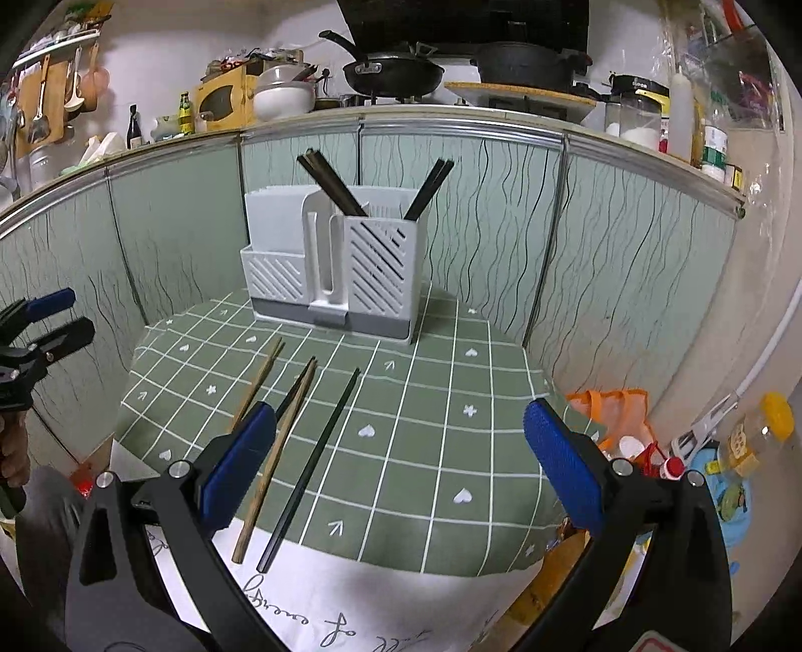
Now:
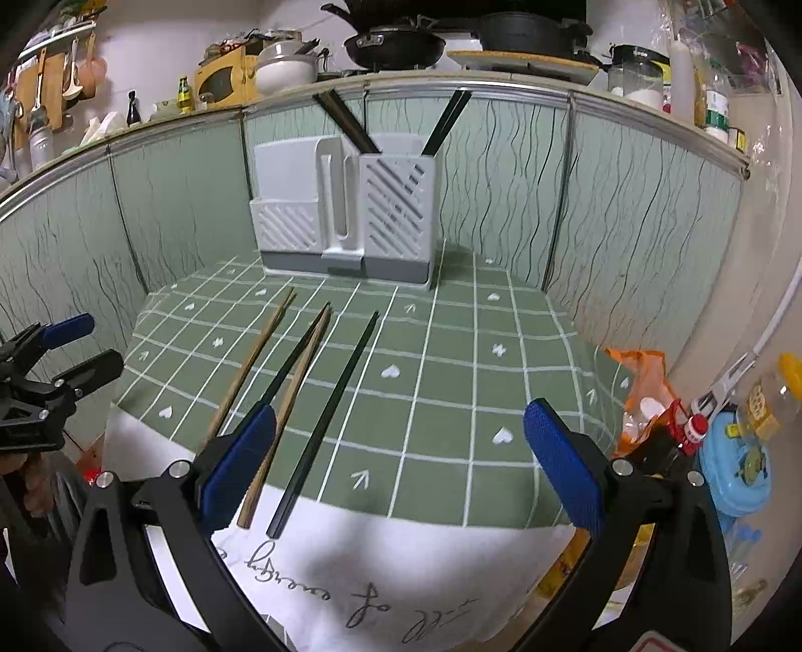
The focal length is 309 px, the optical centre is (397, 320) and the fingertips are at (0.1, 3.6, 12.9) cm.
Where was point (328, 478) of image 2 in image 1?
[309, 526]
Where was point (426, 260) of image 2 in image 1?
[407, 318]
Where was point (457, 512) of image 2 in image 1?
[417, 561]
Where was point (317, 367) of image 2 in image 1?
[301, 423]
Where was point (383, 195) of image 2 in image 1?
[366, 256]
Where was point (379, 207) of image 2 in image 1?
[362, 267]
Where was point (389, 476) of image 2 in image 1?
[360, 527]
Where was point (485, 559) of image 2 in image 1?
[440, 599]
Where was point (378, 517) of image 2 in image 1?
[350, 561]
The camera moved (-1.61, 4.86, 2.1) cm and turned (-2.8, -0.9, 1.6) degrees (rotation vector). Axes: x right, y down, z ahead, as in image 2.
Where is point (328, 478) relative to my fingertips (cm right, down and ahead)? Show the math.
Same point in image 1: (309, 526)
Lens distortion: too large to triangulate
Depth by eye ≈ 19.0 cm
Right of the camera ≈ -4.8 cm
Down from the camera ≈ 11.0 cm
From the fingertips = (right, down, depth) - fingertips = (-4.8, 11.0, 19.0) - (0.1, 3.6, 12.9) = (-4.9, 7.4, 6.1) cm
Between the fingers? no
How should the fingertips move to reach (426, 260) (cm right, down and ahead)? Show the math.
Same point in image 1: (407, 318)
Lens distortion: small
Without the rotation = (407, 318) rotated by (2.8, 0.9, -1.6) degrees = (412, 303)
Parallax in y = 303 - 260 = 43 px
Pixels from centre = 303 - 320 = -17 px
Depth = (focal length × move down - pixels from centre × move ahead) / parallax = (309 × 4.86 - (-17) × 2.1) / 43 = (1501.74 - (-35.7)) / 43 = 1537.44 / 43 = 35.8 cm
Right of the camera ≈ 3.4 cm
Down from the camera ≈ -7.1 cm
From the fingertips = (right, down, depth) - fingertips = (3.4, -7.1, 35.8) - (0.1, 3.6, 12.9) = (3.3, -10.7, 22.9) cm
Between the fingers? no
